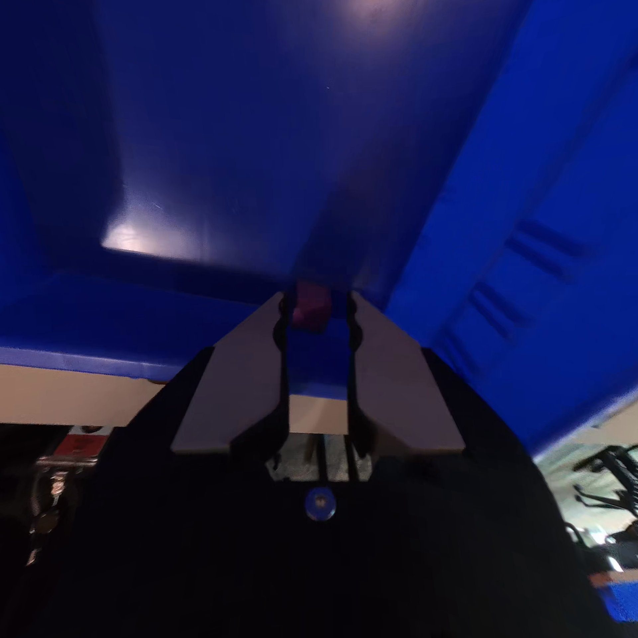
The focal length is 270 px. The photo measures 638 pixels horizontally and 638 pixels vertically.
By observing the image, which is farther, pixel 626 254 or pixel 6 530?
pixel 6 530

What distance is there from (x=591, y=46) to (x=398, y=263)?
93 mm

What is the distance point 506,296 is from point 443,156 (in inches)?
2.79

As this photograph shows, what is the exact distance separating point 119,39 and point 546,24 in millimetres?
141

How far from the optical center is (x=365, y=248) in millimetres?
143

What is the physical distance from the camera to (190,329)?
136mm

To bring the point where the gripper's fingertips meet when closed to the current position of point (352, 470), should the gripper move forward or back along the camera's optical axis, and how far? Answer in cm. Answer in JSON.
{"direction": "forward", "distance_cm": 84.2}

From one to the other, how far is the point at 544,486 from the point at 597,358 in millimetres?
35

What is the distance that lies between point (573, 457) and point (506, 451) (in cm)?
304.7

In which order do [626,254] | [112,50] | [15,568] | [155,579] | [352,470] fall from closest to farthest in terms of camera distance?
1. [155,579]
2. [626,254]
3. [112,50]
4. [15,568]
5. [352,470]

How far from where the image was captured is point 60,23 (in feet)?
0.291

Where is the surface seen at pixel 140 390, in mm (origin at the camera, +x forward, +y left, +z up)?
(207, 138, -55)

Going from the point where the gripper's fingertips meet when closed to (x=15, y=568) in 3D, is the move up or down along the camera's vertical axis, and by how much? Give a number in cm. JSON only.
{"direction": "down", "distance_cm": 32.7}

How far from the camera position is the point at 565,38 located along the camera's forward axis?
7.9 cm

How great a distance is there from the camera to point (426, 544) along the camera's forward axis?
0.045 m

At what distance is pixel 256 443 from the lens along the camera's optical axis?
68 millimetres

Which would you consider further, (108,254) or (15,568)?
(15,568)

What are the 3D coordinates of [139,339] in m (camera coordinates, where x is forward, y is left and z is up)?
(0.124, 0.083, -0.009)

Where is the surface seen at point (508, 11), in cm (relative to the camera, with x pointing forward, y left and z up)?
(9.3, -6.6, 10.7)

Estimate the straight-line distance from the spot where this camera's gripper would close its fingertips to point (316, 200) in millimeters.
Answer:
49

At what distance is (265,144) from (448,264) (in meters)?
0.093

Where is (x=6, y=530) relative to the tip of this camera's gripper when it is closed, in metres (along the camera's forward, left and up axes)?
(0.199, 0.410, -0.291)

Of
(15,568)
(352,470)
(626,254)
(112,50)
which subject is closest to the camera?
(626,254)

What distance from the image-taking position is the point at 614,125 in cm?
6.6

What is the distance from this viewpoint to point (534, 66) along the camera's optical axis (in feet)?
0.287

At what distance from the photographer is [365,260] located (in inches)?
5.78

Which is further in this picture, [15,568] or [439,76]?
[15,568]
